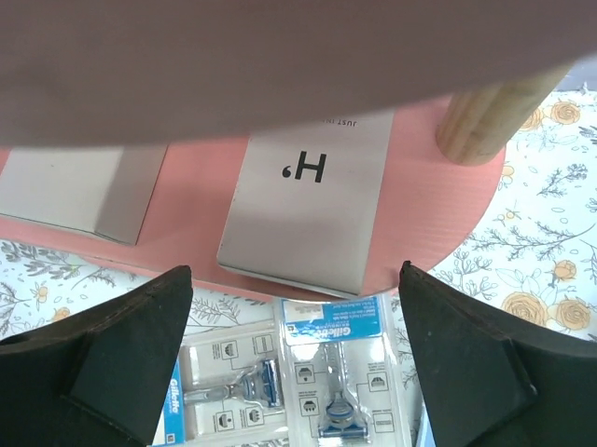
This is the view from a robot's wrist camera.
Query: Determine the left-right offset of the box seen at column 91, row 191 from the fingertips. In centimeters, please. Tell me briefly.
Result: 8.7 centimetres left or so.
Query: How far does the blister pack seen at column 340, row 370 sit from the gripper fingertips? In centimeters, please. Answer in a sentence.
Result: It measures 20.3 centimetres.
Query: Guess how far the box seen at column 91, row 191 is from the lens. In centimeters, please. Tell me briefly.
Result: About 15.6 centimetres.
